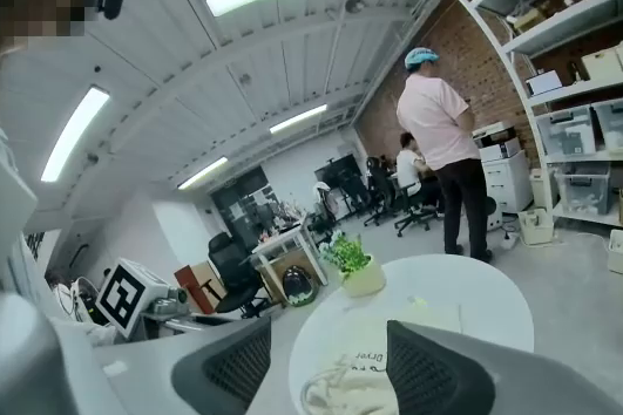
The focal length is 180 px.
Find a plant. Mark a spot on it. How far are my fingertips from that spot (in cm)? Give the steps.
Where the fingertips would meet: at (314, 316), depth ≈ 10.7 cm
Plant: at (344, 252), depth ≈ 43.1 cm
Forward = object depth - fingertip depth = 43.1 - 10.7 = 32.4 cm
Right of the fingertips ≈ 5.4 cm
Down from the fingertips ≈ -0.4 cm
Straight-line distance = √(forward² + right² + down²) = √(32.4² + 5.4² + (-0.4)²) = 32.8 cm
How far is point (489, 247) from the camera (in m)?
1.11
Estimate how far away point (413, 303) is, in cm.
34.3
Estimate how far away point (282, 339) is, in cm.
146.6
